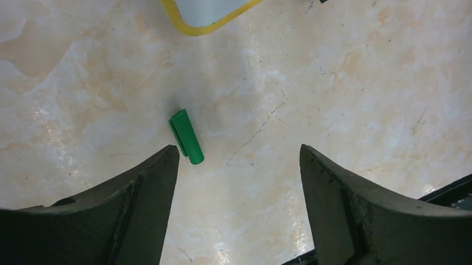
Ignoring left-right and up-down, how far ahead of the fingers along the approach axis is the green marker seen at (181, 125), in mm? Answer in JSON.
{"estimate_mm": 35}

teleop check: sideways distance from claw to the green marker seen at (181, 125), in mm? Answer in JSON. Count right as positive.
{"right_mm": -41}

